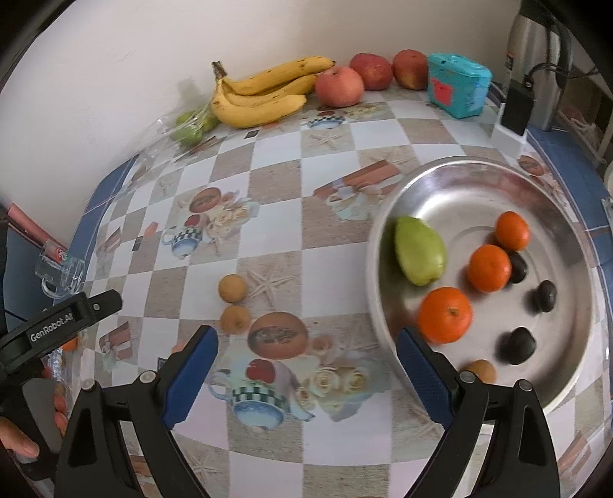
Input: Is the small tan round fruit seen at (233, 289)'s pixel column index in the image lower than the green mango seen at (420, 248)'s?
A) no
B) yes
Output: B) yes
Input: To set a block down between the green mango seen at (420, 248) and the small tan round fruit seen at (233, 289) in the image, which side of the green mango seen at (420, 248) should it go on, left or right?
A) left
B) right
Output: A) left
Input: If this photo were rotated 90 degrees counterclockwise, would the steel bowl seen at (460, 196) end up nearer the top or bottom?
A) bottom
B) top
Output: B) top
